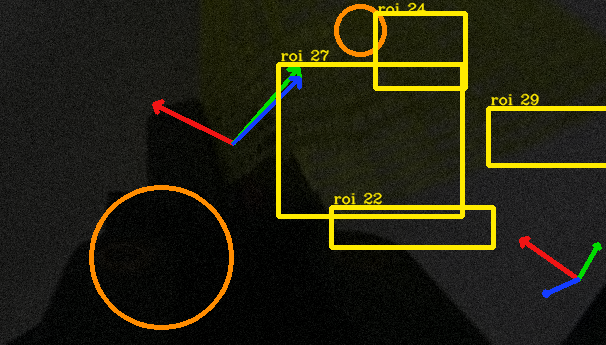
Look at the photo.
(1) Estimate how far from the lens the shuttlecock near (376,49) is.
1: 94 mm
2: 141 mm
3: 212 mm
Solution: 1
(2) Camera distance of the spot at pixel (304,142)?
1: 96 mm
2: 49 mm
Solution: 1
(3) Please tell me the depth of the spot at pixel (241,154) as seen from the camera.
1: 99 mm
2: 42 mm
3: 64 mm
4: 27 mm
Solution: 1
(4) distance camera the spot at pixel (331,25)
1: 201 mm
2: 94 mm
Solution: 2
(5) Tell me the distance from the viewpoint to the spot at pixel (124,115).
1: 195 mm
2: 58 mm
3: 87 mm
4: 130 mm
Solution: 4
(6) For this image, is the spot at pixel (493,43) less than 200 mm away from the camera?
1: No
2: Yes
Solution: 2
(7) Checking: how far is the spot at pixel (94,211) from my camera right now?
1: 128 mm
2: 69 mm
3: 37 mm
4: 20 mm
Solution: 1
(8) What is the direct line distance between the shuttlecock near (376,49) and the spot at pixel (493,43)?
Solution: 15 mm.
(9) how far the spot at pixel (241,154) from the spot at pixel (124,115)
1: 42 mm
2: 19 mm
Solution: 1
